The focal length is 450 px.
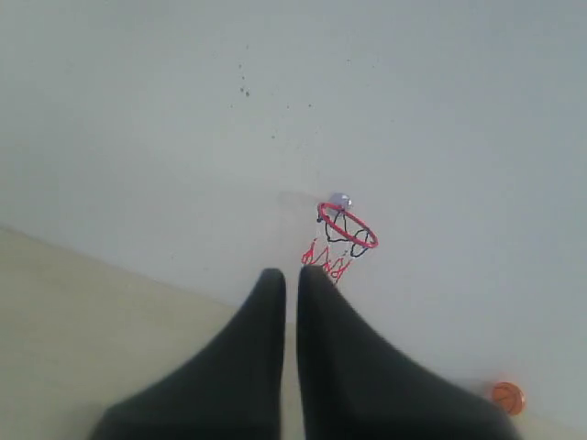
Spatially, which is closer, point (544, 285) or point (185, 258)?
point (185, 258)

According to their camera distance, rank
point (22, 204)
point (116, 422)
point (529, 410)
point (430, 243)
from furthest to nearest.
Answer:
1. point (529, 410)
2. point (430, 243)
3. point (22, 204)
4. point (116, 422)

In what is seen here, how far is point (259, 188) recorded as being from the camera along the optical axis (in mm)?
679

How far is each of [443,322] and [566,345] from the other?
0.27m

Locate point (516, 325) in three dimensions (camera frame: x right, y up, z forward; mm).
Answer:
(413, -232, 838)

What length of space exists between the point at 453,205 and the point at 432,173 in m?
0.07

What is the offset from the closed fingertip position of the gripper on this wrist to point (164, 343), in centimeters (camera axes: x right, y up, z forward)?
(-16.0, -14.7, 44.5)

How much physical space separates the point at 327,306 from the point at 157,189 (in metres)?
0.60

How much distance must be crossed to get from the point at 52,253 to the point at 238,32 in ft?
1.30

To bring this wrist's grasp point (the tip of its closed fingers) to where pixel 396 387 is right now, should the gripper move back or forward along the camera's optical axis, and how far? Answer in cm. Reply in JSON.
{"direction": "back", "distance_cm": 5.7}

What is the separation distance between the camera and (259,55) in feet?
2.04

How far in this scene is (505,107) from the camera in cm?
68.1

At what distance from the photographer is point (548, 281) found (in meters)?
0.82

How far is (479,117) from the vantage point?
0.69 m

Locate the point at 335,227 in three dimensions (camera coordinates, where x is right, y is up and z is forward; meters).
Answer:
(0.069, -0.045, 0.712)

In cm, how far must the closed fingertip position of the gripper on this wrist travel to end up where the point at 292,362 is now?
59.8

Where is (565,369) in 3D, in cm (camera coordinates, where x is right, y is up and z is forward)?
(53.3, -33.2, 88.8)

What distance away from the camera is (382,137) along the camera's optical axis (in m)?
0.68

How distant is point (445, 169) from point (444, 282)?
205 mm

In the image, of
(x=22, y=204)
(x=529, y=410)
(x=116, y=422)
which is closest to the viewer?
(x=116, y=422)

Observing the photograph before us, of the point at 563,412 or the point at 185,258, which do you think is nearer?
the point at 185,258

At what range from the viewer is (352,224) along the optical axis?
28.45 inches

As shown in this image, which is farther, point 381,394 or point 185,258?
point 185,258

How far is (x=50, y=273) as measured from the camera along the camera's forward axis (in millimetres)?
583

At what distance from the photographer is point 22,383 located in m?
0.41

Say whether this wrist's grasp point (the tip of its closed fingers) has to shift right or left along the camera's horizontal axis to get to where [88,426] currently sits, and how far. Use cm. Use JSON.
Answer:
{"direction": "left", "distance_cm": 18.1}

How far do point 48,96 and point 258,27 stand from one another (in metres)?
0.29
